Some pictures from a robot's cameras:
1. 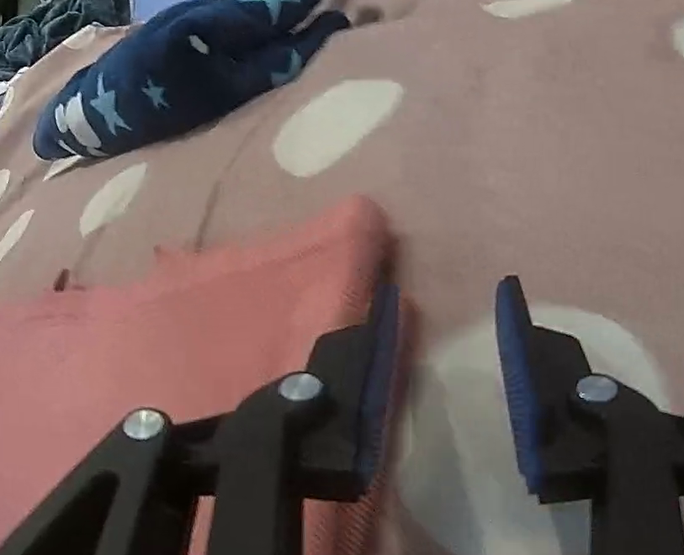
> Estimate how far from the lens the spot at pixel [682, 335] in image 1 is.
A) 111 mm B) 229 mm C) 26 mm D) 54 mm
A) 111 mm
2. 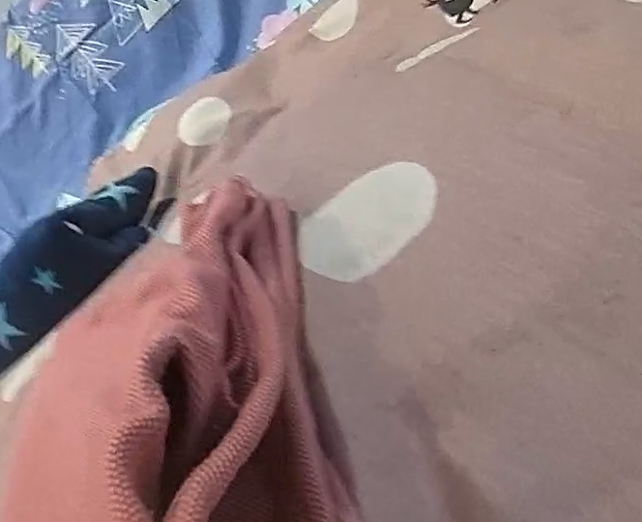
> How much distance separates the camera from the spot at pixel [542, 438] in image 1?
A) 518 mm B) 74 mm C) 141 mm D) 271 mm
B) 74 mm
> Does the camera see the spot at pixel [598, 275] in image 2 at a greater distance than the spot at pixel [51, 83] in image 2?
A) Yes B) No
B) No
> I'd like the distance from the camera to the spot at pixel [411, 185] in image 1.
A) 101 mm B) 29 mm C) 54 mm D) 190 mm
D) 190 mm
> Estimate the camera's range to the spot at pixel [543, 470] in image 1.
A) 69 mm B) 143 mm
A) 69 mm
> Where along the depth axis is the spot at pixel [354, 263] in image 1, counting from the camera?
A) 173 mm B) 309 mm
A) 173 mm
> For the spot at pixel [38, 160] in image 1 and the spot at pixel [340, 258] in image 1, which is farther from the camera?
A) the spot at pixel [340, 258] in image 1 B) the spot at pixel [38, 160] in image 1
B) the spot at pixel [38, 160] in image 1
